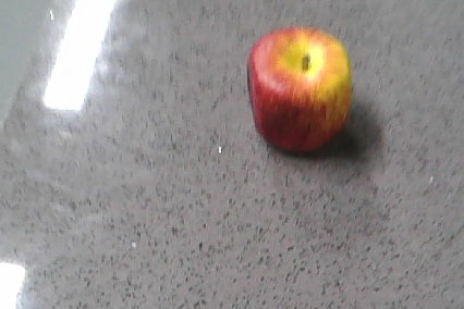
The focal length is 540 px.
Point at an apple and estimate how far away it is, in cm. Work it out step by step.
Pixel: (298, 65)
Edge pixels: (299, 27), (299, 151)
Apparent span = 151 - 27 = 124 px
Physical span ≈ 7.8 cm
Distance from the camera = focal length · physical span / apparent span = 540 · 7.8 / 124 = 34.0 cm
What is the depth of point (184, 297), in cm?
31.7
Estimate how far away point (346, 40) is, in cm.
42.9
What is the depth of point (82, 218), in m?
0.339
